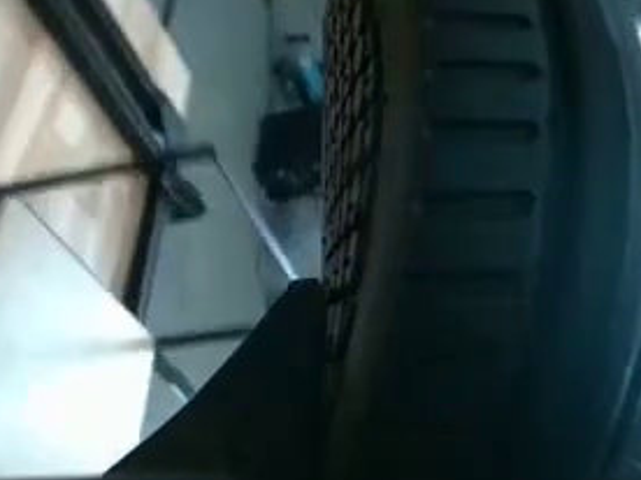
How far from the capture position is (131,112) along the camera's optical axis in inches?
26.60

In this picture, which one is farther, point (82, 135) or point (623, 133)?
point (82, 135)

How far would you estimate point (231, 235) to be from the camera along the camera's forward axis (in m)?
3.21

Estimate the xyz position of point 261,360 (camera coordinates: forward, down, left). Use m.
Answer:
(0.081, 0.013, 0.006)

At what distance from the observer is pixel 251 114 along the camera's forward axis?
367.3 cm

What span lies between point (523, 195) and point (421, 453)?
22mm

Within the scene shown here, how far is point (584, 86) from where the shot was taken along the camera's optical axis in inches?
2.40

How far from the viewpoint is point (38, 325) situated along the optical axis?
1.500 feet

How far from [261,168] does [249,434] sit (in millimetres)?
3603

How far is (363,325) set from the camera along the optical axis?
0.205 feet

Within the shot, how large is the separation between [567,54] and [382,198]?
0.02 metres

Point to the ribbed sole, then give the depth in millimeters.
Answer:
[477,170], 60 millimeters

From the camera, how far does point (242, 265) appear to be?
3.29 m

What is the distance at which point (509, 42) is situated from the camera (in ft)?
0.20

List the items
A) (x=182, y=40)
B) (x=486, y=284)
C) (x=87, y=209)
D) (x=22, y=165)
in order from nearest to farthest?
(x=486, y=284)
(x=22, y=165)
(x=87, y=209)
(x=182, y=40)

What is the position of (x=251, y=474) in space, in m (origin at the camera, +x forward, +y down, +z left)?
(0.060, 0.018, 0.005)

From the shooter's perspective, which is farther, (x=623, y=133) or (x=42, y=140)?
(x=42, y=140)

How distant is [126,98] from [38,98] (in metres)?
0.12
